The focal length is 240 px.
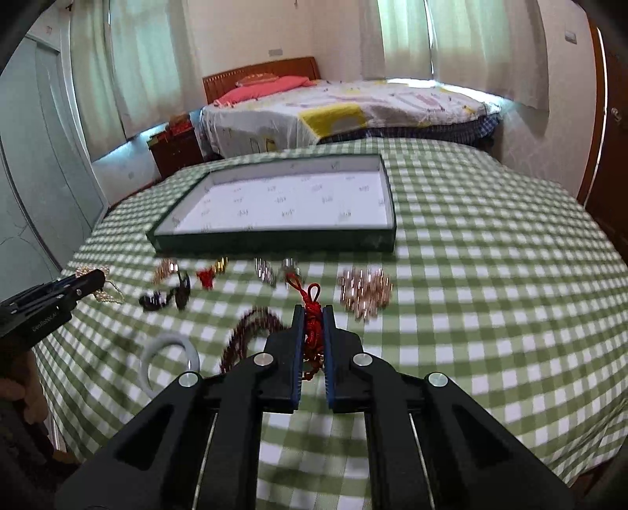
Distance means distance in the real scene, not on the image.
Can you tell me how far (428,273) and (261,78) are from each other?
2431 millimetres

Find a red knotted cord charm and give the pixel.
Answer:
(311, 318)

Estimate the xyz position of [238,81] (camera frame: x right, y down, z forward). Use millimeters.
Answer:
(-799, -1817, 1989)

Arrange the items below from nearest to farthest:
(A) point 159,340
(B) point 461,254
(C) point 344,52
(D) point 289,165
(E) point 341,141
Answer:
(A) point 159,340 → (B) point 461,254 → (D) point 289,165 → (E) point 341,141 → (C) point 344,52

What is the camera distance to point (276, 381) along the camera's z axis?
6.7 cm

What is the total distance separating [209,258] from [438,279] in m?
0.259

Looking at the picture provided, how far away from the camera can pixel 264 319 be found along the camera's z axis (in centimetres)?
19.8

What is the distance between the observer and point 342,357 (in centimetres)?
7.6

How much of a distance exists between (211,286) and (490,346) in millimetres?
276

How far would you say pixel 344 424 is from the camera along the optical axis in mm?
132

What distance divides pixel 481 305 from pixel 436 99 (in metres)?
1.241

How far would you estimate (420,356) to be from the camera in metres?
0.159

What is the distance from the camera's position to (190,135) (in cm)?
181.2

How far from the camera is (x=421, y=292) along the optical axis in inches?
7.96

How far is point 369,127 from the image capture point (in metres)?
0.691

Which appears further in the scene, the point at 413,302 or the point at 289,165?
the point at 289,165

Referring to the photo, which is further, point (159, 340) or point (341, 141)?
point (341, 141)

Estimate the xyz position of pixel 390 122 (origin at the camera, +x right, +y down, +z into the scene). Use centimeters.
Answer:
(26.7, -45.6, 72.8)
